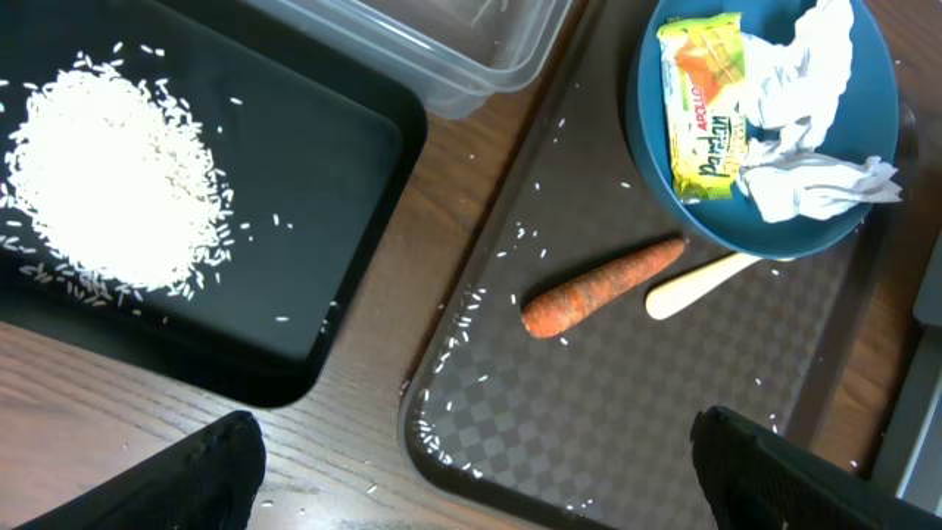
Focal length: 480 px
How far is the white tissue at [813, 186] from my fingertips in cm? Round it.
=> From the fingertips, the distance to the white tissue at [813, 186] comes to 33 centimetres.
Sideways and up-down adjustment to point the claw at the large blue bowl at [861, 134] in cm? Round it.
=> The sideways and vertical offset from the gripper's axis to the large blue bowl is 27 centimetres right and 1 centimetre up.
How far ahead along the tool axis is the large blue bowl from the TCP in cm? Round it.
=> In the gripper's forward direction, the gap from the tips to the large blue bowl measures 27 centimetres.
